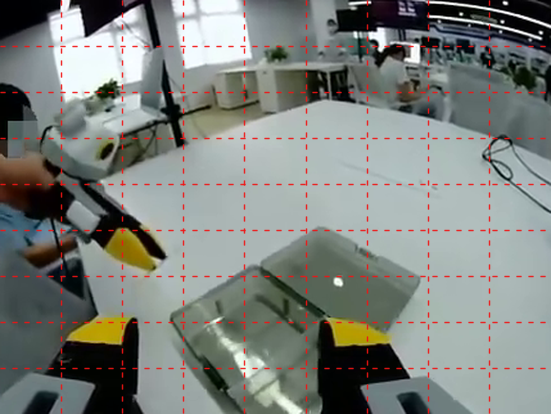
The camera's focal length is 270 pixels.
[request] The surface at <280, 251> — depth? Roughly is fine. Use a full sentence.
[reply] Looking through the camera, the surface at <280, 251> is about 33 centimetres away.
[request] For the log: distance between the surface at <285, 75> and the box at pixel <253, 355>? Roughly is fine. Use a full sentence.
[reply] In the real scene, the surface at <285, 75> and the box at pixel <253, 355> are separated by 414 centimetres, point to point.
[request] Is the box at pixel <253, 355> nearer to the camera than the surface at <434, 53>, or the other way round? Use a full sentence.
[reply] Measured from the camera, the closer of the surface at <434, 53> and the box at pixel <253, 355> is the box at pixel <253, 355>.
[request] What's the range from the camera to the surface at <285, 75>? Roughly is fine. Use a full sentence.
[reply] In camera coordinates, the surface at <285, 75> has a depth of 379 centimetres.
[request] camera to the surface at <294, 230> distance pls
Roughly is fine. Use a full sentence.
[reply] The surface at <294, 230> lies at roughly 43 centimetres from the camera.
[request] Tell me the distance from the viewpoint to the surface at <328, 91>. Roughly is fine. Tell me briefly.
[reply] The depth of the surface at <328, 91> is 388 centimetres.
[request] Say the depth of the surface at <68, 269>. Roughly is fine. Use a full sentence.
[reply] The photo places the surface at <68, 269> at a depth of 64 centimetres.
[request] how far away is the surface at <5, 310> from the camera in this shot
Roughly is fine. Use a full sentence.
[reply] Relative to the camera, the surface at <5, 310> sits at a depth of 15 centimetres.
